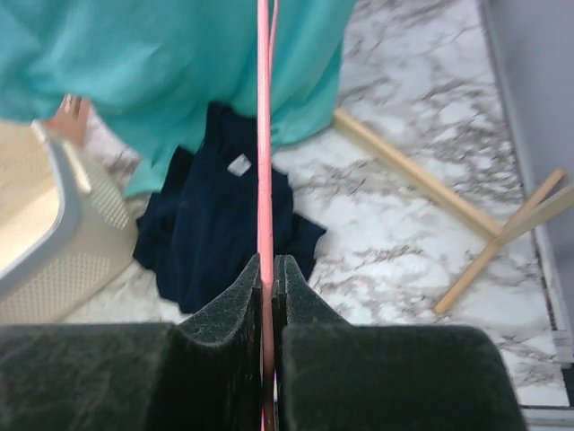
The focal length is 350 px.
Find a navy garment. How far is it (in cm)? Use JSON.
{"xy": [198, 224], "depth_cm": 49.5}
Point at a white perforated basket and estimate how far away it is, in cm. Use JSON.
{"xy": [76, 250], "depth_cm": 48.0}
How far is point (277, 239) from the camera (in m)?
0.519
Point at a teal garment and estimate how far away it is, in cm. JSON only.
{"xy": [150, 62], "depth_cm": 42.1}
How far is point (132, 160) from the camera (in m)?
0.680
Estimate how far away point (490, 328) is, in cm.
47.8
